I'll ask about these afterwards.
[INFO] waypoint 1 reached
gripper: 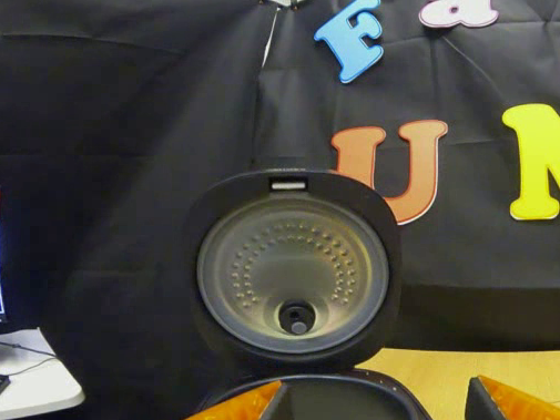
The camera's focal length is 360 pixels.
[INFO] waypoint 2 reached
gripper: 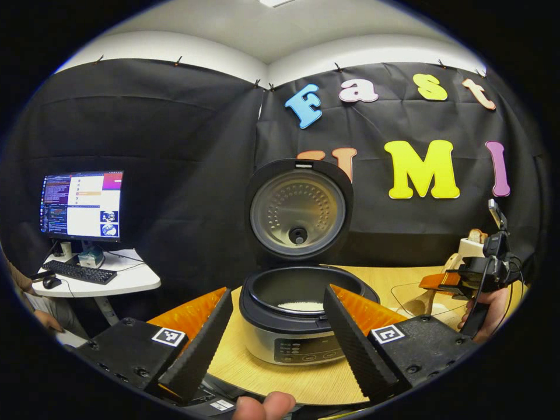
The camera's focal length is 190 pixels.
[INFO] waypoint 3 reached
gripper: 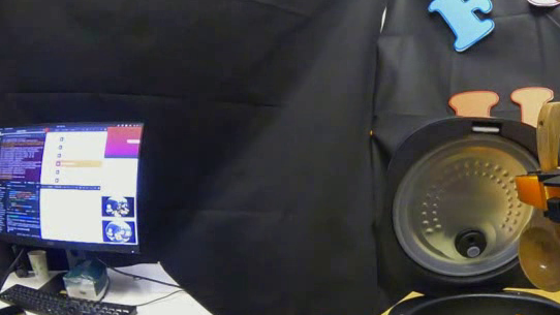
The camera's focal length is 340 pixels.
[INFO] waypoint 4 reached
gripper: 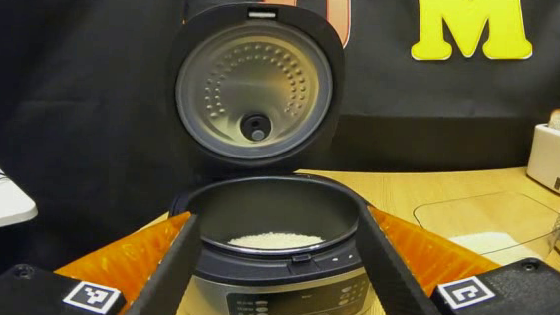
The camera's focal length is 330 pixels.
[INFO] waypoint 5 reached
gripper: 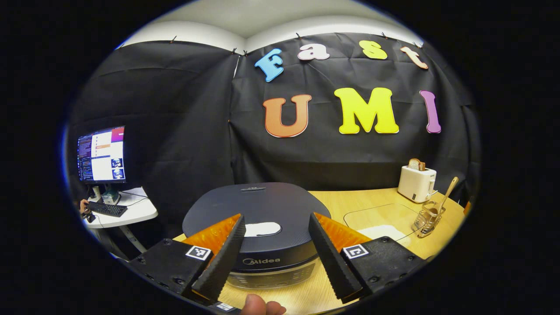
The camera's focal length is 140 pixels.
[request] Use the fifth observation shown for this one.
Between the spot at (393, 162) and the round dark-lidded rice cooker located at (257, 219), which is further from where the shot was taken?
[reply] the spot at (393, 162)
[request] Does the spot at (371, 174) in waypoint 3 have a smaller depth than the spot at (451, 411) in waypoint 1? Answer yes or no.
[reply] no
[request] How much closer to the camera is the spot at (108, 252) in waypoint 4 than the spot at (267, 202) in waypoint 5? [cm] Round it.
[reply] 10 centimeters
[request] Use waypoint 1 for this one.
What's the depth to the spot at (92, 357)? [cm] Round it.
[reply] 81 centimeters
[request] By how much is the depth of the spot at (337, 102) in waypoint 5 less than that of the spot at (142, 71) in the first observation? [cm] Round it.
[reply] 28 centimeters
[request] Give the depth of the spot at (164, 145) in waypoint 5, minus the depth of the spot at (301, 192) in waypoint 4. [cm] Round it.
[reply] 28 centimeters
